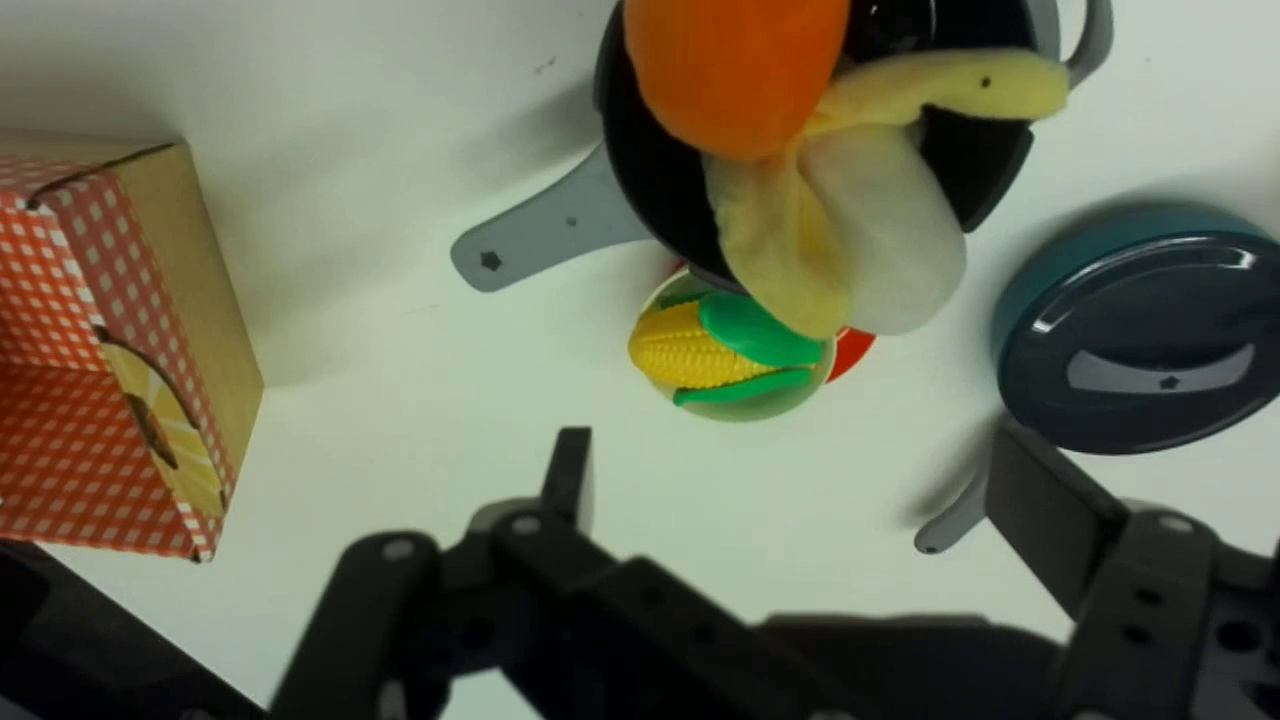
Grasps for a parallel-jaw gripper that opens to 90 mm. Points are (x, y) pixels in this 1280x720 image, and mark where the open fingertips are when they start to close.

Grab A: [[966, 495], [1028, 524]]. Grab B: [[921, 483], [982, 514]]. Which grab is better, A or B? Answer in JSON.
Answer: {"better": "B", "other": "finger_hits_object"}

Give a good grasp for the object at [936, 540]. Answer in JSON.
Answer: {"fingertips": [[880, 517], [995, 500]]}

